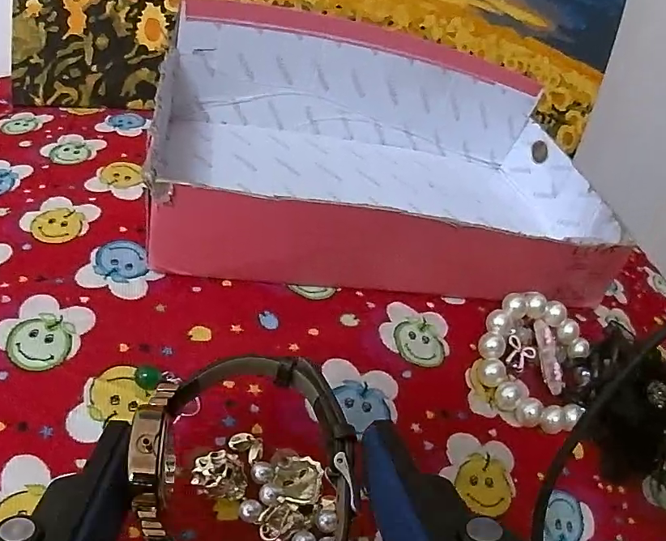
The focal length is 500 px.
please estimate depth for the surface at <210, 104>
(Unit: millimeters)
333 mm
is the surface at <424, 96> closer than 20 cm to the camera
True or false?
False
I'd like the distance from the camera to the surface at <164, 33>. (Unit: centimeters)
31 cm
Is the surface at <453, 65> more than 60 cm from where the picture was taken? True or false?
False
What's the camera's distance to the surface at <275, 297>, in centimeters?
22 cm
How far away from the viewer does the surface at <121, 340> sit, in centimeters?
18 cm
